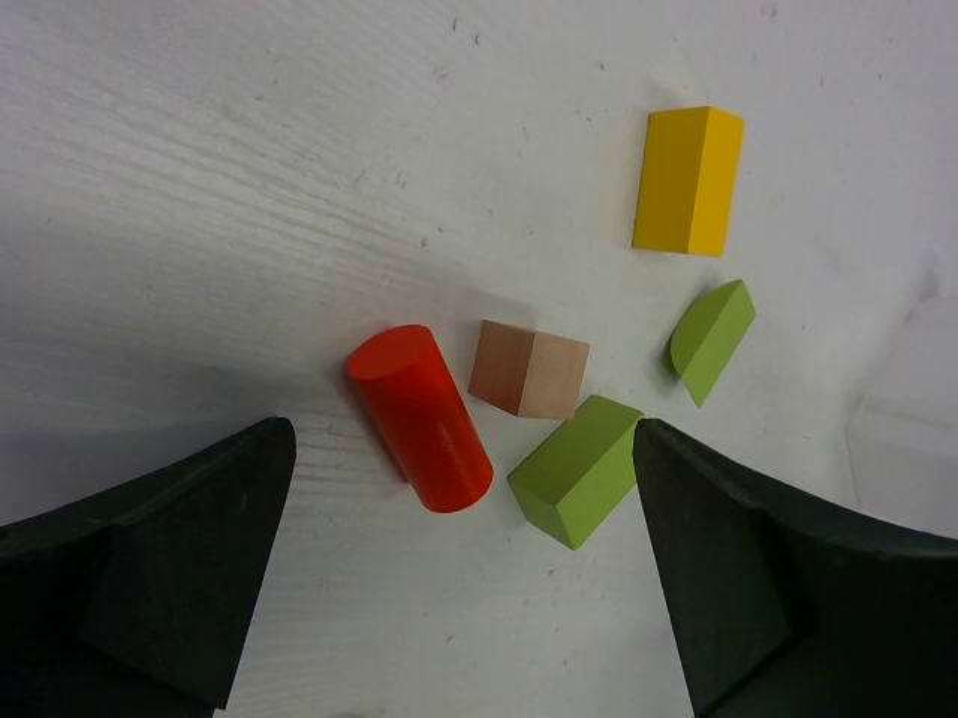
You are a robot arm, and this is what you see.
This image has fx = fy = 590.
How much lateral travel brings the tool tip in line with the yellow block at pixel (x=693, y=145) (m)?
0.080 metres right
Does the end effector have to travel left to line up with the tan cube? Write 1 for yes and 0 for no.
0
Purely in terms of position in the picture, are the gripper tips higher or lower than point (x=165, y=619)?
Higher
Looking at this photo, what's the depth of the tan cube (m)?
About 0.168 metres
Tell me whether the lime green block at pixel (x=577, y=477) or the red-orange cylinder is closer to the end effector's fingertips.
The red-orange cylinder
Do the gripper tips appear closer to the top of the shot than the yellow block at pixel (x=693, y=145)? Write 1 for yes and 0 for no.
0
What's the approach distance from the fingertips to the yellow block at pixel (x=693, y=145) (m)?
About 0.108 metres
